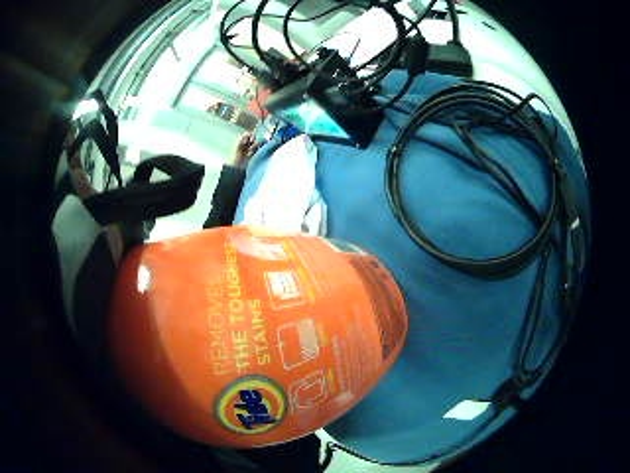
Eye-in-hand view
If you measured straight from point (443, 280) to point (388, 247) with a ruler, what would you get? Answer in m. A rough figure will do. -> 0.05
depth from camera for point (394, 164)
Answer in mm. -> 117
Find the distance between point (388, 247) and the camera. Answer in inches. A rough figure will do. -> 5
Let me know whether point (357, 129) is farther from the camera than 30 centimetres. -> no
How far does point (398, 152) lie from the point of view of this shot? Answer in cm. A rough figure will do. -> 12
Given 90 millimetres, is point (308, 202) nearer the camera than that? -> no
